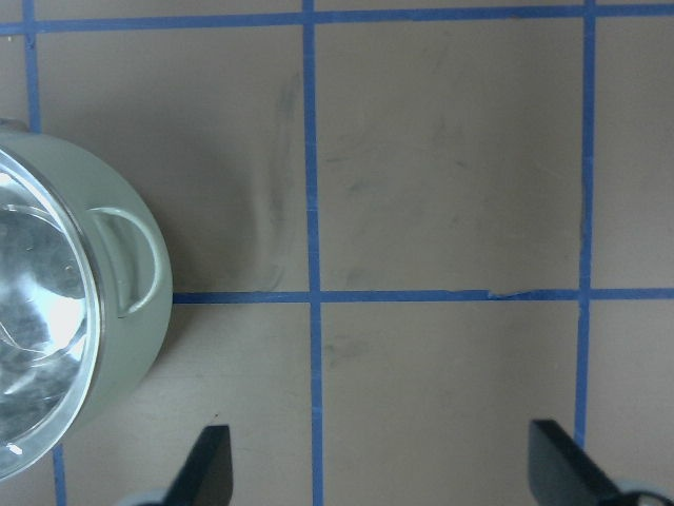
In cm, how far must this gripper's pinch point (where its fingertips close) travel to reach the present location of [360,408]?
29.7

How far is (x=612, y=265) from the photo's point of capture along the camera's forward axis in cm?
42.6

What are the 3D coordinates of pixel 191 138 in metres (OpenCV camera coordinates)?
(-0.129, -0.100, 0.427)

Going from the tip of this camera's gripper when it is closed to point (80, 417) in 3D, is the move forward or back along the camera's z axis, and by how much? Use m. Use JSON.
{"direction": "forward", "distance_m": 0.160}

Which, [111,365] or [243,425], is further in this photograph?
[243,425]

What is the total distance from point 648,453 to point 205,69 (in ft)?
1.710

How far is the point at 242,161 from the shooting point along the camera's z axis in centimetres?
42.8

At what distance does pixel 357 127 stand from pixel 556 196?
0.596ft

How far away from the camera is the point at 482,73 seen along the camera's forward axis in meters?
0.415

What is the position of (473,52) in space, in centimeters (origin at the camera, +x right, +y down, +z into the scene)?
(11.3, -16.9, 41.3)

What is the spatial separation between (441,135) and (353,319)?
17.8cm

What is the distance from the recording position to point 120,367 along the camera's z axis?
35.4 cm

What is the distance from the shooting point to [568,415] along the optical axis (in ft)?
1.443

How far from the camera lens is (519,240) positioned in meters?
0.427

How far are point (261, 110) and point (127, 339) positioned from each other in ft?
0.710

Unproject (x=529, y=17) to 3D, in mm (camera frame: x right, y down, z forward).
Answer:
(159, -197, 409)

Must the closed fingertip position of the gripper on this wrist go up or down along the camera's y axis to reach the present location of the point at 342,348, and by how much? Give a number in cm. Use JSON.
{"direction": "down", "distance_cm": 2.8}

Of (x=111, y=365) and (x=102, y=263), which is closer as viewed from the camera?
(x=102, y=263)

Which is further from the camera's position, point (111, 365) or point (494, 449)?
point (494, 449)

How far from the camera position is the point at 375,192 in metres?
0.427

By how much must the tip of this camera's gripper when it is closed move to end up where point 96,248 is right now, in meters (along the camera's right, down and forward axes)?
(-0.166, -0.061, 0.151)

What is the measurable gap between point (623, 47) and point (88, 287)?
0.452m

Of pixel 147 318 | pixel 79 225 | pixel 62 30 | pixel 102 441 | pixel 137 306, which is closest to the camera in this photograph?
pixel 79 225

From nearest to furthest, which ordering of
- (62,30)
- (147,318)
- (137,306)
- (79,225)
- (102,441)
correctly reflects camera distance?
(79,225) → (137,306) → (147,318) → (62,30) → (102,441)

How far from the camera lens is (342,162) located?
42.5 centimetres

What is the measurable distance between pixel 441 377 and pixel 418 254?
0.113 metres

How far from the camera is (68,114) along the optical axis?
1.407 feet
